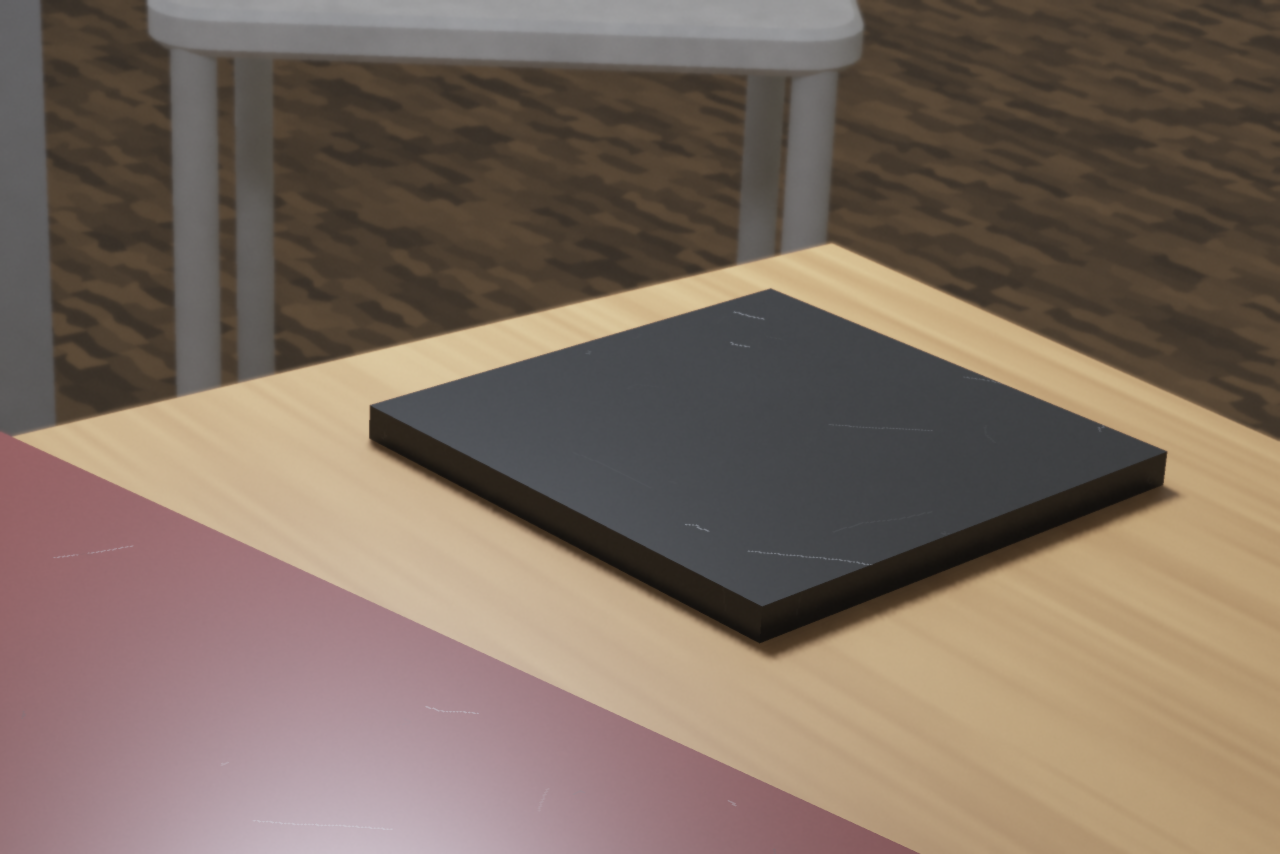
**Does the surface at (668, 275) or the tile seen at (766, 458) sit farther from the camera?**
The surface at (668, 275).

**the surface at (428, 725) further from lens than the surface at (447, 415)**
No.

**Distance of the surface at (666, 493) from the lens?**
17.4 in.

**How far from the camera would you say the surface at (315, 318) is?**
103.5 in.

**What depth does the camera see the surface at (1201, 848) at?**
14.5 in.

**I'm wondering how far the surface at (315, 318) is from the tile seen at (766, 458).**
86.4 in.

